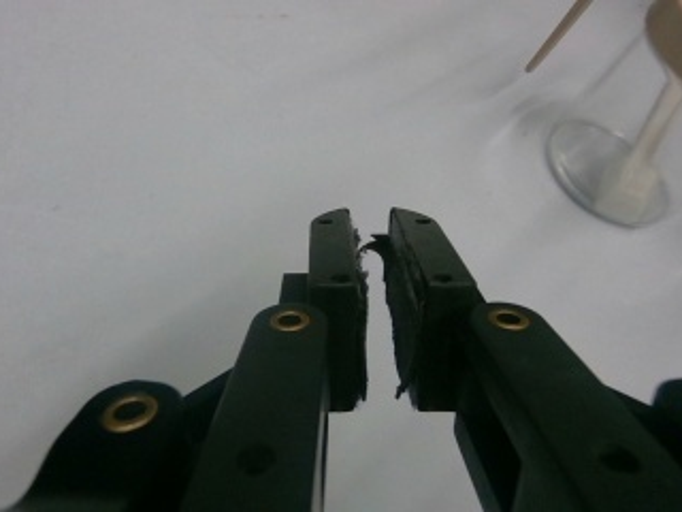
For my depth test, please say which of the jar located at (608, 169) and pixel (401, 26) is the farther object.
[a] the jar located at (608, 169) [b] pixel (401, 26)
[b]

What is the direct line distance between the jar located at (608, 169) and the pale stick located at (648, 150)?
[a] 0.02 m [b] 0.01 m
[a]

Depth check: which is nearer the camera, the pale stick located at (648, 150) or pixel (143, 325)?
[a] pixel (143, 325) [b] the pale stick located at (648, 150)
[a]

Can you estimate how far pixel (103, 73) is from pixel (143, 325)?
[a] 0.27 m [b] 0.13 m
[b]

